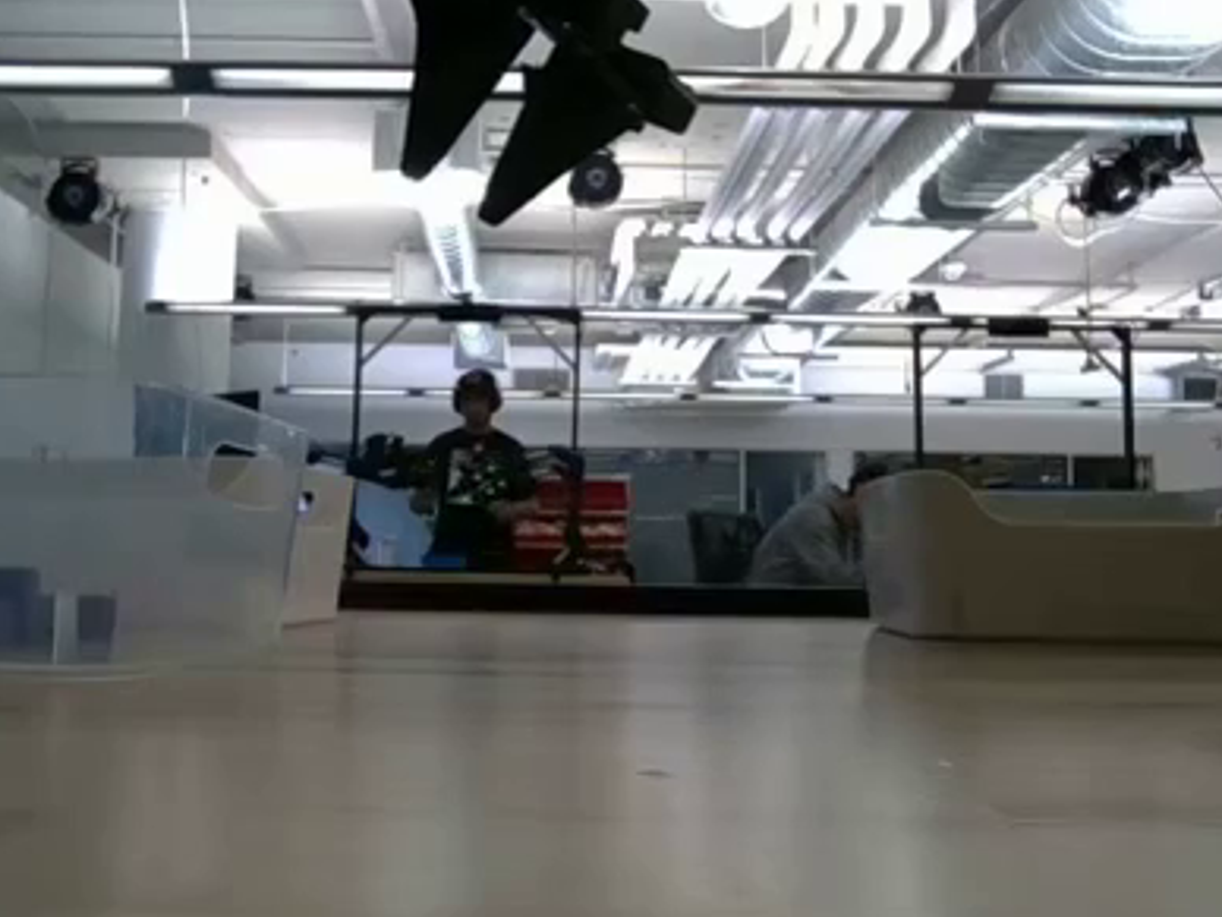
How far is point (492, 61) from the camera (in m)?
0.38
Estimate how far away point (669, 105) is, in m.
0.45
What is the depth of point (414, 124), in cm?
40.3
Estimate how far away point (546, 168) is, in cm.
43.8
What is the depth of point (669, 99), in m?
0.45
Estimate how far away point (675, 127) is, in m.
0.46
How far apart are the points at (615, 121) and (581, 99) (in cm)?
1.8
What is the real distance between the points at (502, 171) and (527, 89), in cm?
4.0
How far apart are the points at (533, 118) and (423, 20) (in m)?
0.07
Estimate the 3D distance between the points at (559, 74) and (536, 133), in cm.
3.1
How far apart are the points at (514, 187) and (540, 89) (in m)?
0.05
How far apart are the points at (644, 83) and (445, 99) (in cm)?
12.3
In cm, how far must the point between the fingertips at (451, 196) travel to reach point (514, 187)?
3.0
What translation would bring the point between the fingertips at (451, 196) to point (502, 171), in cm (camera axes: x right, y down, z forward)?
2.1, -1.6, 1.9
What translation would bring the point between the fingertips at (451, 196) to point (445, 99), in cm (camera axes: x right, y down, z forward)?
0.1, -2.6, -4.1
